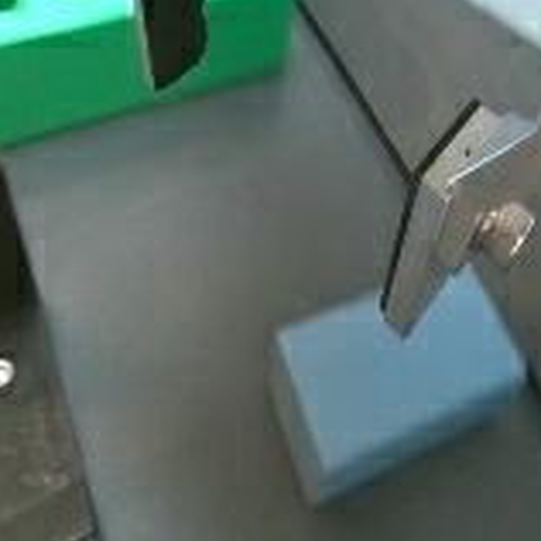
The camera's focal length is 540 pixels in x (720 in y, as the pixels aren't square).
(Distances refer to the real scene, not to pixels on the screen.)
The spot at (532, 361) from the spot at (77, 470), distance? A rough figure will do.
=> Approx. 0.21 meters
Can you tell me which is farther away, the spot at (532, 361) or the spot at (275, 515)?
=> The spot at (532, 361)
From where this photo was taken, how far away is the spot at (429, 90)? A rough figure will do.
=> Approx. 0.31 meters
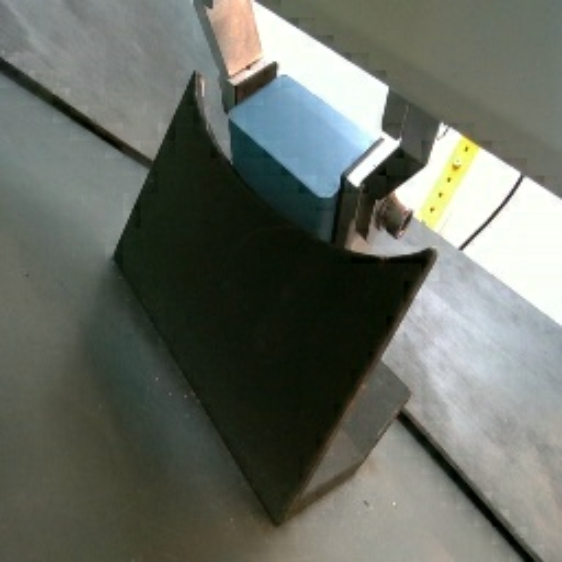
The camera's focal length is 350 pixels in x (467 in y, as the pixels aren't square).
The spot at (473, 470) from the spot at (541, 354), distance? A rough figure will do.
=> Approx. 0.14 meters
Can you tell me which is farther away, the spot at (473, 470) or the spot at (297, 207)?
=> The spot at (473, 470)
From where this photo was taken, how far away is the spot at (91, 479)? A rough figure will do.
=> Approx. 0.07 meters
